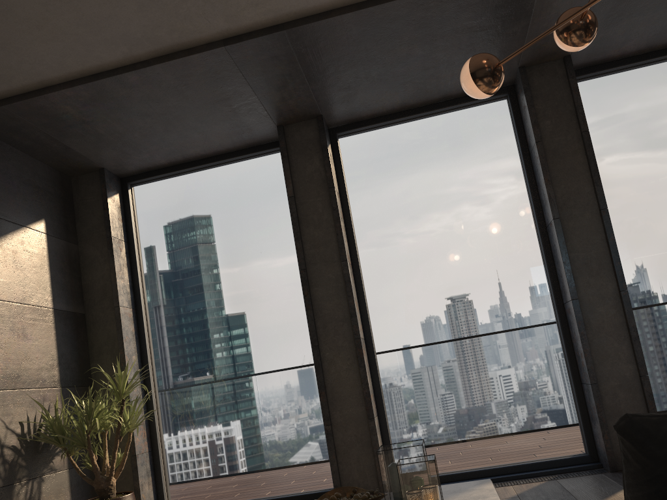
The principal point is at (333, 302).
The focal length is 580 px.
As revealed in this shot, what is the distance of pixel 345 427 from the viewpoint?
4.29m

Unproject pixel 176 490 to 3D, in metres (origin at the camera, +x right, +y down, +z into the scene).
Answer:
(-1.30, 1.55, 4.75)

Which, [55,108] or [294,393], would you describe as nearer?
[55,108]

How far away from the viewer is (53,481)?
13.3 ft

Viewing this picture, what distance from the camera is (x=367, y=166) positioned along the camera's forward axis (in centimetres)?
477

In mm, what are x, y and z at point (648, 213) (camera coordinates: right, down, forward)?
(2377, -676, 4342)

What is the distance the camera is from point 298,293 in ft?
15.6

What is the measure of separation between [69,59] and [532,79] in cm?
322

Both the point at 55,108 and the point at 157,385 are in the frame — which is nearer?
the point at 55,108

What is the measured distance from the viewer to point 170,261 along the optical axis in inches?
196

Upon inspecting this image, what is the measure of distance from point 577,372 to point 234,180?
3.18 meters

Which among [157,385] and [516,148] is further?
[157,385]

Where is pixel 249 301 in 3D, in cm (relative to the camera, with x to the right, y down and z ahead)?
(-70, -1, 482)

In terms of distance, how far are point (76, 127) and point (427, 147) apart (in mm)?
2681

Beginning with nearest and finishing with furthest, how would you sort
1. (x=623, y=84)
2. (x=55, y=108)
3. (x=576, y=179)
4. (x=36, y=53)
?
(x=36, y=53), (x=55, y=108), (x=576, y=179), (x=623, y=84)

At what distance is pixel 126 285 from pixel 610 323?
381 centimetres

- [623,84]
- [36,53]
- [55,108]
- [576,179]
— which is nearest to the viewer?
[36,53]

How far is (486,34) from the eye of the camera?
384 cm

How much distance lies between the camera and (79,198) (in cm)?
492

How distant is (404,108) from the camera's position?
471cm

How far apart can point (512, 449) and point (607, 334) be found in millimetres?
1092

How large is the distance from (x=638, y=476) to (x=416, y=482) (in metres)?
1.58

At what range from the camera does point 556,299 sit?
14.3ft
